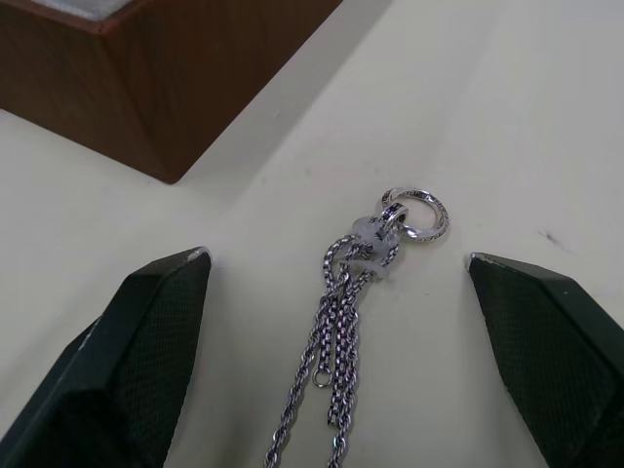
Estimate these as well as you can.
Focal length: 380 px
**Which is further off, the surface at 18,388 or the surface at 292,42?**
The surface at 292,42.

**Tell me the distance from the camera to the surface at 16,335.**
About 9.6 cm.

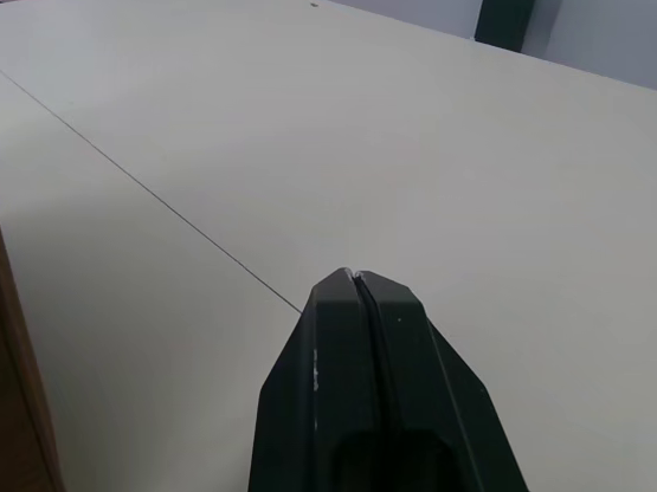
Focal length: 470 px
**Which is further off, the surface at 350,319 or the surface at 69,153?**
The surface at 69,153.

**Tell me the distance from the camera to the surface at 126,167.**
About 30.1 cm.

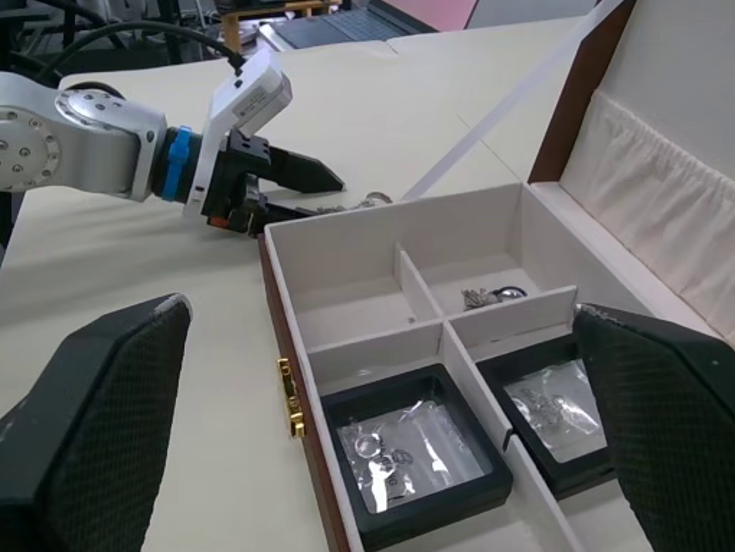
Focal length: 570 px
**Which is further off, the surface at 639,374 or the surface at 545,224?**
The surface at 545,224.

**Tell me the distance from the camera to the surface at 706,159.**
About 26.5 cm.

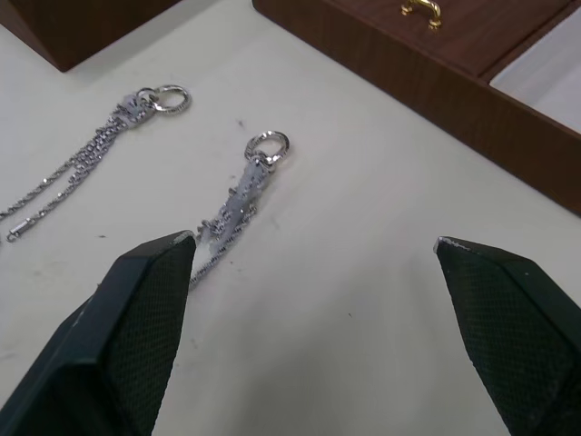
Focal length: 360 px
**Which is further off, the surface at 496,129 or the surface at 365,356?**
The surface at 496,129.

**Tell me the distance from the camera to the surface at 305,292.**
About 12.7 cm.

